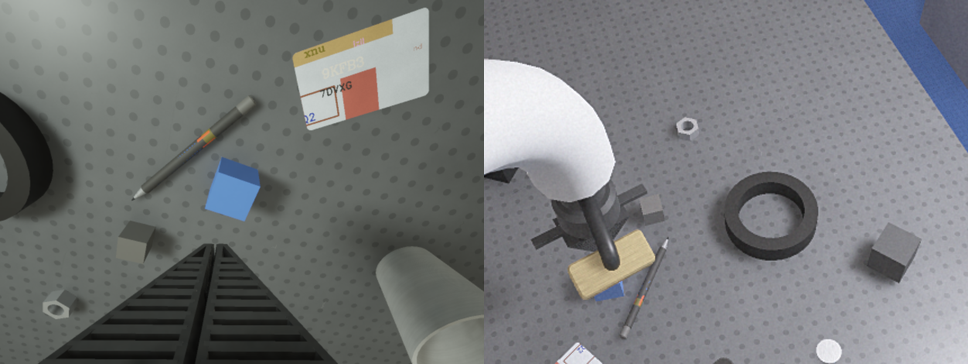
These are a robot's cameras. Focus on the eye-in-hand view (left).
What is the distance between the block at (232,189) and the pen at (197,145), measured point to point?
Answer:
Straight line: 0.043 m.
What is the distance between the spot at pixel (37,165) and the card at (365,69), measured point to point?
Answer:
Straight line: 0.245 m.
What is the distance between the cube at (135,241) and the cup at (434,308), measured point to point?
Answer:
Straight line: 0.227 m.
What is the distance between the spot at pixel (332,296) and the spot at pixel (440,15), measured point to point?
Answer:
Straight line: 0.250 m.
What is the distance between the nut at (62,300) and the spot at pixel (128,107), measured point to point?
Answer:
Straight line: 0.214 m.
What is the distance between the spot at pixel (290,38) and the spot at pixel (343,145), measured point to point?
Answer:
Straight line: 0.086 m.
